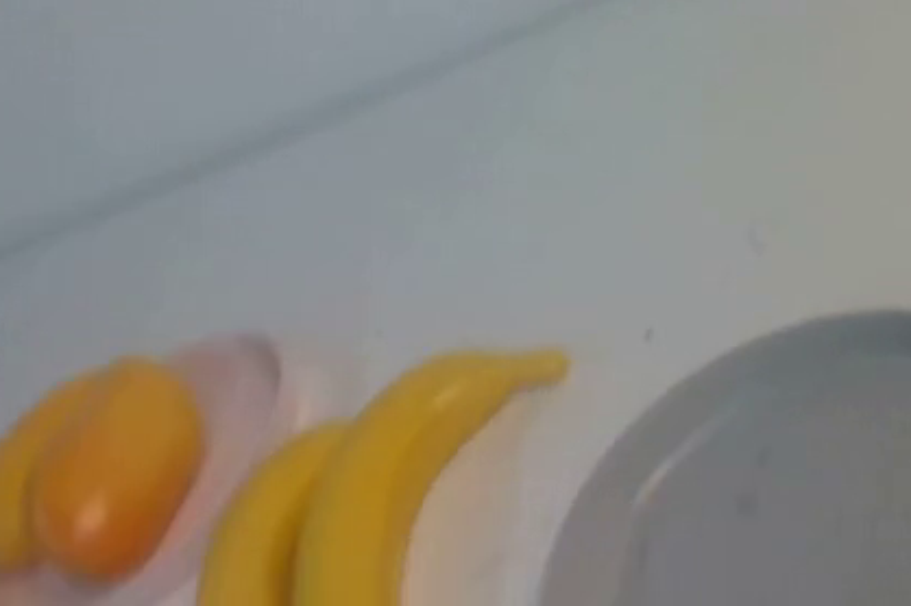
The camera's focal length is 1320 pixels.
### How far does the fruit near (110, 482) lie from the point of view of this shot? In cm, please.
59.0cm

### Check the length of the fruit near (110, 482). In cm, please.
10.8cm

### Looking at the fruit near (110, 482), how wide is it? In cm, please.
6.3cm

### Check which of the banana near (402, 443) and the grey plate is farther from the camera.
the banana

